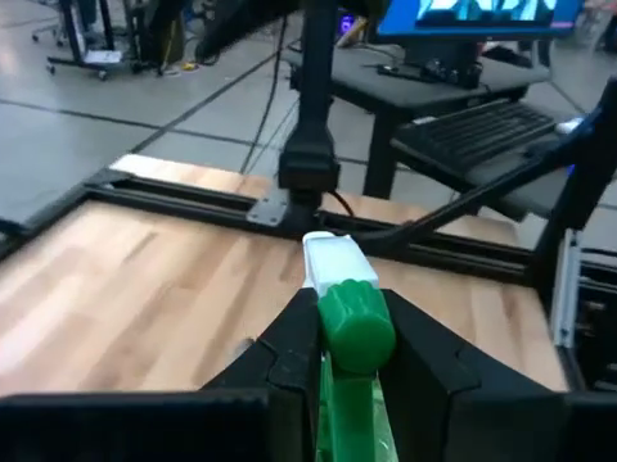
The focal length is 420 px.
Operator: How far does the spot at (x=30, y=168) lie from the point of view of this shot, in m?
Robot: About 2.51 m
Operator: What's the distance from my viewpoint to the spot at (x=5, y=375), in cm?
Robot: About 42 cm
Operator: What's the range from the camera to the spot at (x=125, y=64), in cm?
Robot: About 413 cm
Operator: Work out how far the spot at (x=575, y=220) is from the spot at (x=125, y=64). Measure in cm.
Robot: About 450 cm
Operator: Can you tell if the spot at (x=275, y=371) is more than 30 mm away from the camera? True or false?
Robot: True
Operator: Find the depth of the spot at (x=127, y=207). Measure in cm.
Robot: About 69 cm
